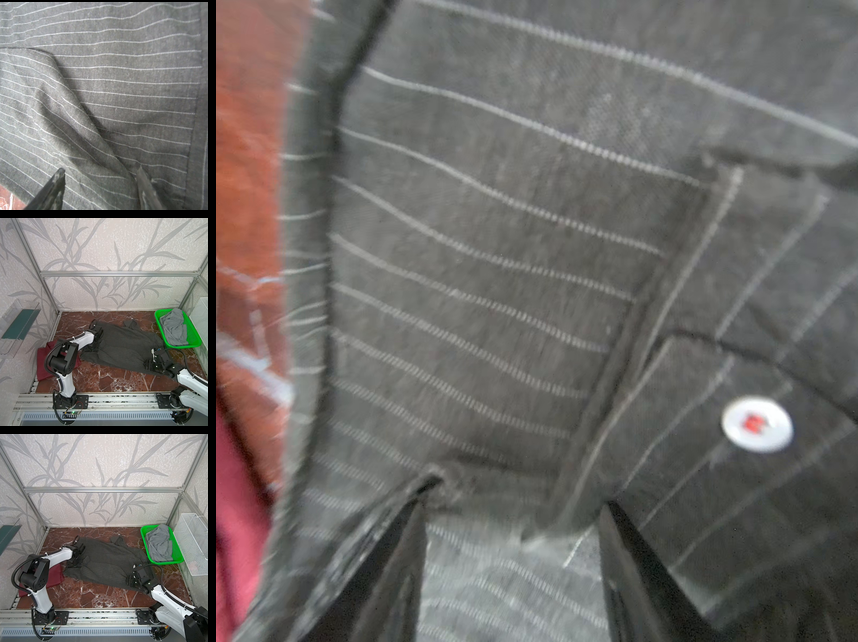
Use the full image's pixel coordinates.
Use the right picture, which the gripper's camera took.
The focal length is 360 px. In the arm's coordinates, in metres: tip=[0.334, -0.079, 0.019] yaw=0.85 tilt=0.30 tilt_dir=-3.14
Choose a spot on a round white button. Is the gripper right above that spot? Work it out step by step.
Round white button: at (756, 425)
Where the gripper would land: (512, 515)
Offset right in the image: about 0.054 m
Offset up in the image: about 0.032 m
Image right, in the arm's axes = (cos(yaw), sin(yaw)) = (cos(0.85), sin(0.85)) = (0.660, 0.751)
Image up, in the arm's axes = (-sin(yaw), cos(yaw)) = (-0.751, 0.660)
Move = offset right * image right + offset up * image up = 0.054 * (0.660, 0.751) + 0.032 * (-0.751, 0.660) = (0.012, 0.062) m
New position = tip + move = (0.334, -0.079) + (0.012, 0.062) = (0.346, -0.017) m
Distance to move = sqrt(0.012^2 + 0.062^2) = 0.063 m
Lined up (within 0.02 m)? 0.063 >= 0.02, so no
